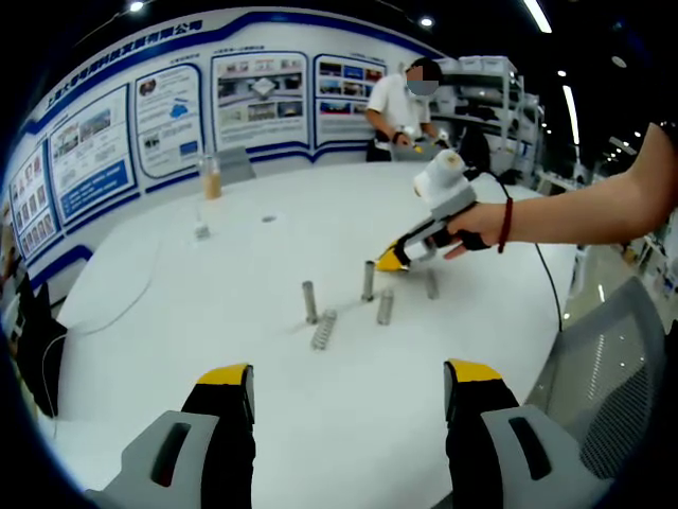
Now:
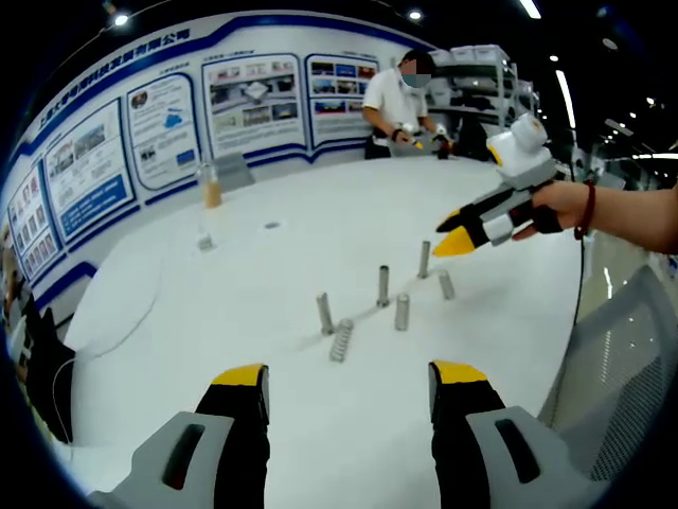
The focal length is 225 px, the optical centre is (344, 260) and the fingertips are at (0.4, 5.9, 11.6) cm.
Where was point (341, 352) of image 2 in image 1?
[323, 340]
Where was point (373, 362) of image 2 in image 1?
[354, 352]
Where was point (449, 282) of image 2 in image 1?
[433, 281]
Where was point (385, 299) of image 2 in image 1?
[369, 294]
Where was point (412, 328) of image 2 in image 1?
[394, 322]
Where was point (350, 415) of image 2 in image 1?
[328, 401]
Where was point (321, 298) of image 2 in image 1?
[307, 288]
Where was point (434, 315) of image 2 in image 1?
[418, 312]
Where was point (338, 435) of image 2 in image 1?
[316, 421]
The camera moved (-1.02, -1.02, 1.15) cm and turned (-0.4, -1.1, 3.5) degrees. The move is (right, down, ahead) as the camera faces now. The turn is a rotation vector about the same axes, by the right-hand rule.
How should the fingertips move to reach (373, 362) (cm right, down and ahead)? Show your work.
In image 1: (354, 352)
Lens distortion: too large to triangulate
Depth ≈ 21.8 cm
Right of the camera ≈ 3.0 cm
Down from the camera ≈ 10.7 cm
Offset = (right, down, depth) − fingertips = (3.0, 10.7, 21.8) − (0.4, 5.9, 11.6) = (2.6, 4.8, 10.2) cm
Between the fingers? no
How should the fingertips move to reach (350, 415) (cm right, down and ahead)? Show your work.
In image 1: (328, 401)
Lens distortion: too large to triangulate
Depth ≈ 17.0 cm
Right of the camera ≈ 0.5 cm
Down from the camera ≈ 14.1 cm
Offset = (right, down, depth) − fingertips = (0.5, 14.1, 17.0) − (0.4, 5.9, 11.6) = (0.1, 8.2, 5.4) cm
Between the fingers? no
